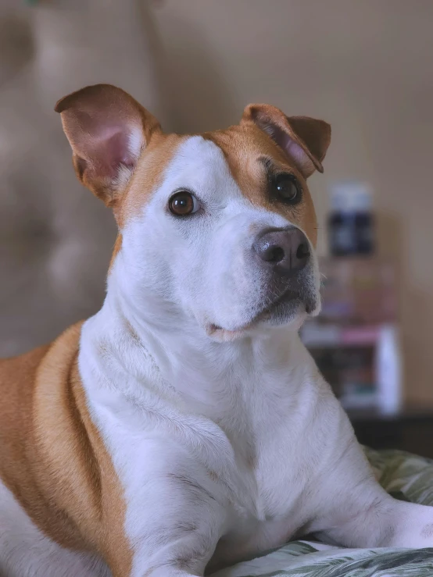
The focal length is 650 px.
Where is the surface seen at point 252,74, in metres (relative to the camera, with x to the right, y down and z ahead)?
(0.17, -1.05, 3.19)

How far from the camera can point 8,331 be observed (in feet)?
6.65

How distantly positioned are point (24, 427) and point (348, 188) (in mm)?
2266

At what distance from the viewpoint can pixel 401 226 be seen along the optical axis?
3309 mm

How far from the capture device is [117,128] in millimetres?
1245

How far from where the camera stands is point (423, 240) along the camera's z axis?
3301 mm

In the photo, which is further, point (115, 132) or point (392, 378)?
point (392, 378)

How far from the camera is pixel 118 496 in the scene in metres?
1.00

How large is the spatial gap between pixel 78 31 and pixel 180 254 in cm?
146

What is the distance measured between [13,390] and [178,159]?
0.55m

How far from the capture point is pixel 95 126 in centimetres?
123

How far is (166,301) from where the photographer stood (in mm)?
1070

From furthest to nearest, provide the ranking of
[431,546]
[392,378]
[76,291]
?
[392,378]
[76,291]
[431,546]

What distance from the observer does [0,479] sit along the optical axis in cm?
118

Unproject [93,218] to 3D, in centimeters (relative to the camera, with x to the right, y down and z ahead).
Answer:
(-40, -23, 213)

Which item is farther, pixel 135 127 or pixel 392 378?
pixel 392 378

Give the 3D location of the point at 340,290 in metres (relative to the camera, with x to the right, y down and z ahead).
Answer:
(0.58, 0.01, 3.08)

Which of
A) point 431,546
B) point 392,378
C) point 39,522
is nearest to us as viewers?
point 431,546

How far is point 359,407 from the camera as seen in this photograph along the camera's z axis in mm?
2980

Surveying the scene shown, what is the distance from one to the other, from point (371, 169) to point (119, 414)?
2559 millimetres

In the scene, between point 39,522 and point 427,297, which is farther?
point 427,297

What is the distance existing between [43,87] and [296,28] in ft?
5.12

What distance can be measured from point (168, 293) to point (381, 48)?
8.76ft
